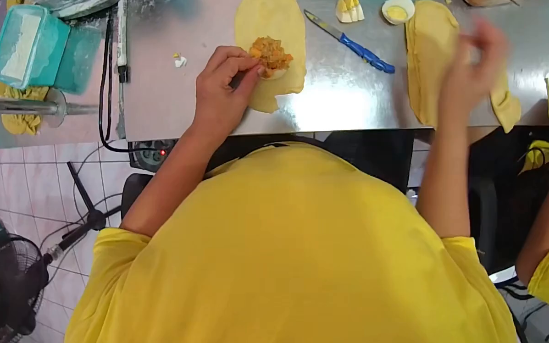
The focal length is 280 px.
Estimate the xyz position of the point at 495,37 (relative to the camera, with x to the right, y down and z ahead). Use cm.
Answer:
(39.0, -22.3, 33.8)

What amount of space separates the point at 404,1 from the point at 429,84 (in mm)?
128

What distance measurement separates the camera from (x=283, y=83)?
0.365m

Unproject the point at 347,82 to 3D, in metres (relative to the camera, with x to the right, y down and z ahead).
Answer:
(0.102, -0.122, 0.370)

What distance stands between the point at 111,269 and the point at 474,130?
0.638 m

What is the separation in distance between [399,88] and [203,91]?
0.274m

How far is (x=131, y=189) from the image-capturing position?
467 millimetres

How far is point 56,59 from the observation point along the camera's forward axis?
358 mm

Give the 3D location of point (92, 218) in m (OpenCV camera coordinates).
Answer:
(-0.795, 0.223, 1.041)

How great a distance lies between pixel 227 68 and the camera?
313mm

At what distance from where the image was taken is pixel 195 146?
0.334 metres

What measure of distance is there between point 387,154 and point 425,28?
0.855 ft

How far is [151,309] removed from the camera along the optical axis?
160 millimetres

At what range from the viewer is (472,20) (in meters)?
0.333

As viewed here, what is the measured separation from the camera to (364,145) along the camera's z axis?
520 mm

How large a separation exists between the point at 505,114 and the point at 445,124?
23.9 cm

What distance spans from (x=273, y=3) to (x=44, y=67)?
0.397m

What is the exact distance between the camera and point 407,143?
0.534 meters
